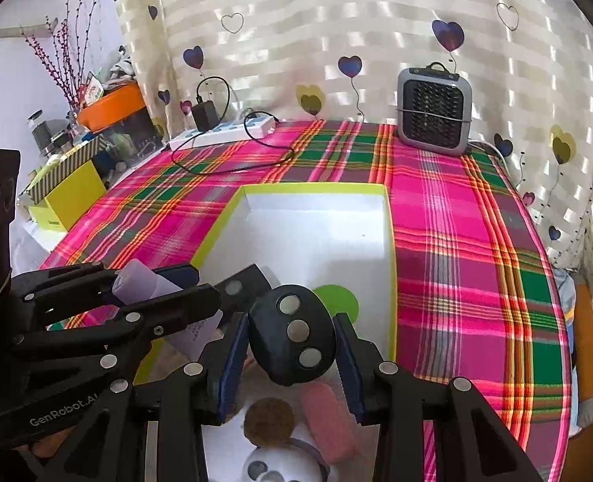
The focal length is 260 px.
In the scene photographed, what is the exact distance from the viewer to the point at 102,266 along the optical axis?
127mm

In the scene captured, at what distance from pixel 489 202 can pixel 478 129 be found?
235 mm

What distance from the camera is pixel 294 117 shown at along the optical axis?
1.706ft

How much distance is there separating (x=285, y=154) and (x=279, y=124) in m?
0.18

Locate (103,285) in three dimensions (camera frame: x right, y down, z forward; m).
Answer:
(-0.110, 0.024, 0.114)

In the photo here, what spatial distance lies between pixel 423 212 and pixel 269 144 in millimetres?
303

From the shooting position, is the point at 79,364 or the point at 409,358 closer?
the point at 79,364

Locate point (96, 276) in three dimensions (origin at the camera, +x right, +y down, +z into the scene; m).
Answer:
(-0.114, 0.019, 0.112)

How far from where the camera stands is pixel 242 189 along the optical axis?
0.27 m

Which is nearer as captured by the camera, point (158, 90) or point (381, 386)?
point (381, 386)

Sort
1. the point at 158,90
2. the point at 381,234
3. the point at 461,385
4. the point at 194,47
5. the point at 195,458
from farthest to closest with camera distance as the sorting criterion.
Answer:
the point at 158,90
the point at 194,47
the point at 381,234
the point at 461,385
the point at 195,458

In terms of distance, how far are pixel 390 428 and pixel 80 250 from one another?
459 millimetres

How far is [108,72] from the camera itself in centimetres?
39.2

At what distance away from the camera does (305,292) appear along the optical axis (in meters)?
0.12

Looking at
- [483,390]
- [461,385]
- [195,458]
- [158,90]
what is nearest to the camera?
[195,458]

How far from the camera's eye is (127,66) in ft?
1.31

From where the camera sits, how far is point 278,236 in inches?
9.69

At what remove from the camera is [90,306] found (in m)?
0.11

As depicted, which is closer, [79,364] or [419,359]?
[79,364]

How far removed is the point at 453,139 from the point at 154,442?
1.575 ft

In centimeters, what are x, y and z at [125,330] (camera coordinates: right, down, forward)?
(-6.8, 3.5, 8.0)

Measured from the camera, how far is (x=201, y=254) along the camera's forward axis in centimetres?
20.2

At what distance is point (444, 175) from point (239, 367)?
0.33m
